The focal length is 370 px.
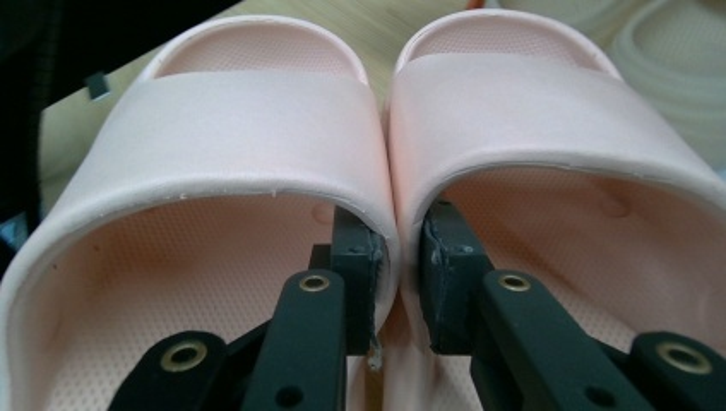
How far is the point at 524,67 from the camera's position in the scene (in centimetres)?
11.1

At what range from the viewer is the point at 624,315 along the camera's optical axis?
124 mm

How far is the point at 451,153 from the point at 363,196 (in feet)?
0.072

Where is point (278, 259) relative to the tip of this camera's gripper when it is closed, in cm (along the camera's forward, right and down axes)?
(5.0, -4.6, 1.7)

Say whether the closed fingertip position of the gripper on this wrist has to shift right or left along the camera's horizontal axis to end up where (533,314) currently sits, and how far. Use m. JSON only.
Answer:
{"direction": "right", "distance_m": 0.018}

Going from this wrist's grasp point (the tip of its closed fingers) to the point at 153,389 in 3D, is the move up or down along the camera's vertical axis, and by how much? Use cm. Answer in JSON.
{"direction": "down", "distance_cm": 1.7}

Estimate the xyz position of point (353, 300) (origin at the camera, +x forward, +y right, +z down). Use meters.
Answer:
(0.079, -0.002, 0.020)

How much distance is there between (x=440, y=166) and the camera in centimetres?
8.4

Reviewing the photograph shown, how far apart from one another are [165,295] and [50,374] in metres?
0.040

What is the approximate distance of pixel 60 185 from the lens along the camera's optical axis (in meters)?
0.309

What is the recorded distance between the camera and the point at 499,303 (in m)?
0.062

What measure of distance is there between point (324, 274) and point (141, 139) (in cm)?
5.6

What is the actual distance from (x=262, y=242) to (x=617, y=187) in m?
0.141

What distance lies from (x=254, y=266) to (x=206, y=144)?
0.087m

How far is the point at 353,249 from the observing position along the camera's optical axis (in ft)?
0.258

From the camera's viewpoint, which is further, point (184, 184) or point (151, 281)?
point (151, 281)

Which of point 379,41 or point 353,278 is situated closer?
point 353,278

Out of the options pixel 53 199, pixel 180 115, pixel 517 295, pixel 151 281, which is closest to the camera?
pixel 517 295

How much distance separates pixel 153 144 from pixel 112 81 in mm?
390

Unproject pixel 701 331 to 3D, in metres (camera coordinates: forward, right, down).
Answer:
(0.101, 0.093, 0.035)

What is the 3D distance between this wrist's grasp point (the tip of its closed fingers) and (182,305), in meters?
0.083

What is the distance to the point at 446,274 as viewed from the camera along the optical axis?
0.073 metres

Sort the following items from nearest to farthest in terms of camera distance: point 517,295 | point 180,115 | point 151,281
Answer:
point 517,295 → point 180,115 → point 151,281

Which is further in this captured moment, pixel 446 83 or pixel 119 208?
pixel 446 83

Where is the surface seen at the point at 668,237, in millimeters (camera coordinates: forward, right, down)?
(111, 92, 10)

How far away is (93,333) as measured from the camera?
0.108 m

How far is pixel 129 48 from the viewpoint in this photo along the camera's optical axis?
16.19 inches
